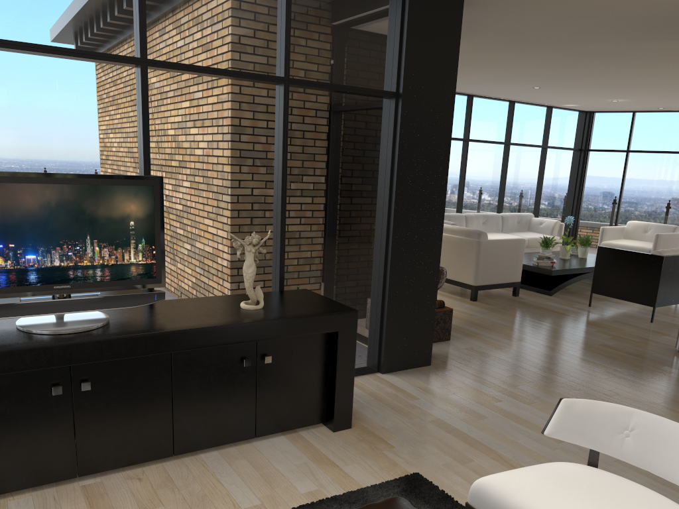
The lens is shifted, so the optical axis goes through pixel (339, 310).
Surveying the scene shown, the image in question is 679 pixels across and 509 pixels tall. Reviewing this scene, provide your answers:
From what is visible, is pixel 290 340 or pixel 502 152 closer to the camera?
pixel 290 340

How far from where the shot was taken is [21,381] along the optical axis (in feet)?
8.45

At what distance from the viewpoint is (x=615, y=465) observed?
3251 millimetres

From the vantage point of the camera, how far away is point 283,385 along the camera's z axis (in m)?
3.31

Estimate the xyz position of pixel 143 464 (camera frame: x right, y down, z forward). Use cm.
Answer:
(-101, 79, 301)

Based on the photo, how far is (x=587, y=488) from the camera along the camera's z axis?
212cm

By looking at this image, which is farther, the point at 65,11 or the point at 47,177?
the point at 65,11

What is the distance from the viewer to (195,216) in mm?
3535

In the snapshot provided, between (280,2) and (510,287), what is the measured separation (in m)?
4.92

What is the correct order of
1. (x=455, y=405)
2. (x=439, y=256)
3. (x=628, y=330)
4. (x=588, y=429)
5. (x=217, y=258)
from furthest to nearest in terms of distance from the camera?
(x=628, y=330)
(x=439, y=256)
(x=455, y=405)
(x=217, y=258)
(x=588, y=429)

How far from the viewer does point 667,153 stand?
10.5 m

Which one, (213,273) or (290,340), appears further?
(213,273)

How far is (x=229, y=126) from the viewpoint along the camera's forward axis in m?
3.52

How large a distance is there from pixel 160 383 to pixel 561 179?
33.4ft

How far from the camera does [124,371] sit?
9.22 feet

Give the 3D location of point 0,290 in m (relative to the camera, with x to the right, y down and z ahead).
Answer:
(-1.53, -0.09, 2.64)

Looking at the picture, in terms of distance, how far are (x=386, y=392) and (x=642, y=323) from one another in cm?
383

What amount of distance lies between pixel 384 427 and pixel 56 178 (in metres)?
2.24

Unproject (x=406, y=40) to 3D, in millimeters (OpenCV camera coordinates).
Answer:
(450, -1806, 3916)

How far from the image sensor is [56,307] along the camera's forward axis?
9.15 feet

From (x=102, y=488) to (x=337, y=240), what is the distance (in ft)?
7.17

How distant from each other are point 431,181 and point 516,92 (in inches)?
221

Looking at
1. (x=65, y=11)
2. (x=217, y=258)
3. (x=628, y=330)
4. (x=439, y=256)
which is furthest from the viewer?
(x=628, y=330)
